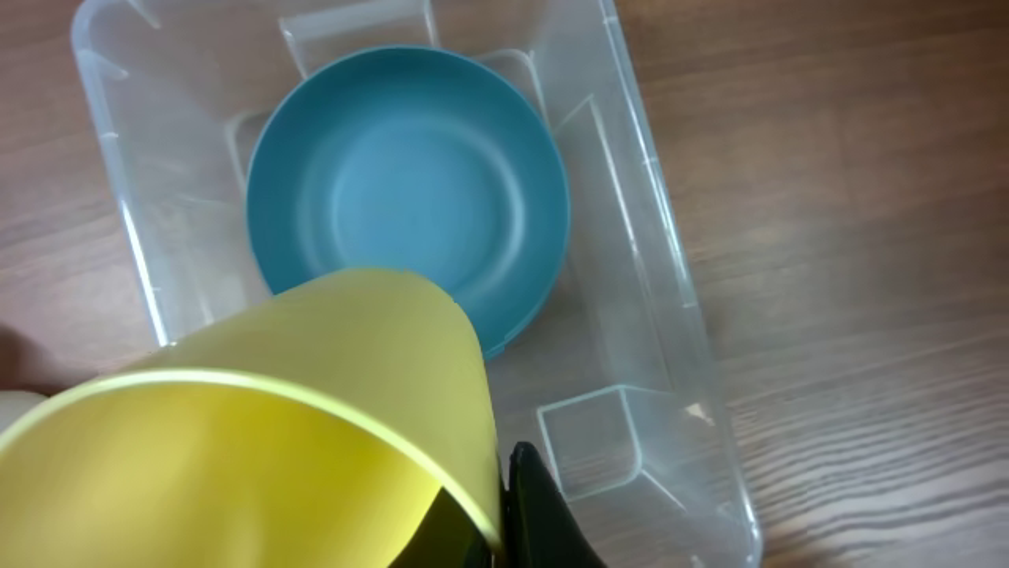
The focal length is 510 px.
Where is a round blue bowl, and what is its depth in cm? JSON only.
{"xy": [412, 188], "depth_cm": 37.2}
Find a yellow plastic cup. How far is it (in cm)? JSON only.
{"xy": [270, 426], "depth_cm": 12.7}
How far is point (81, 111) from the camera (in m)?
0.379
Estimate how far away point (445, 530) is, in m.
0.063
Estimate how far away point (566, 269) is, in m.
0.403
